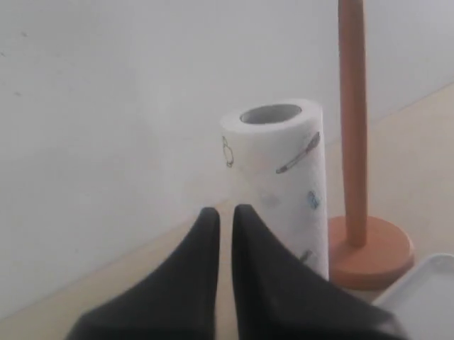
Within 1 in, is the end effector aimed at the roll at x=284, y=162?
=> No.
